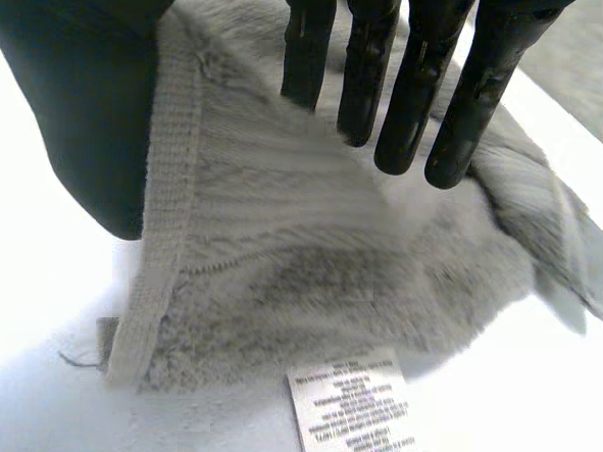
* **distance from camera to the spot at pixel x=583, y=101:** 516 mm.
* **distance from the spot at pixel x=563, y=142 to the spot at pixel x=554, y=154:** 59 mm.
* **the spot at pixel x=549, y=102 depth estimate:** 514 mm.
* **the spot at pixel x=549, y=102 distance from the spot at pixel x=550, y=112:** 45 mm.
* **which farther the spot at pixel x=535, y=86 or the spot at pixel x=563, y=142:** The spot at pixel x=535, y=86.
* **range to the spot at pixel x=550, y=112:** 481 mm.
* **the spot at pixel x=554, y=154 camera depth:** 383 mm.
